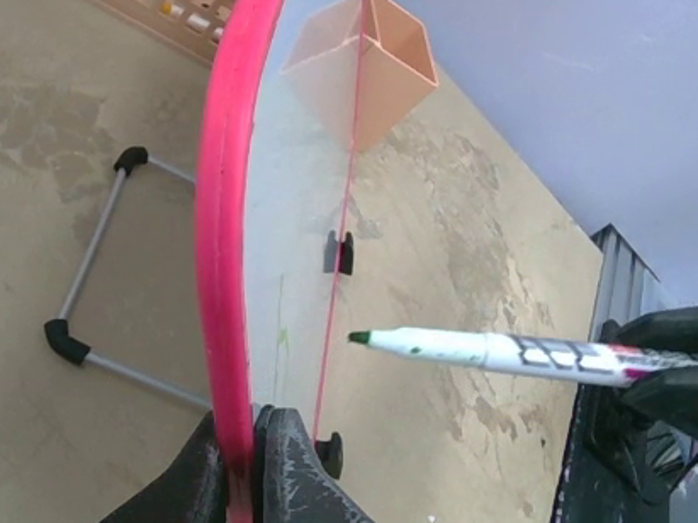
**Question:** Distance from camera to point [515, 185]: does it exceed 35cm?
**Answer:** Yes.

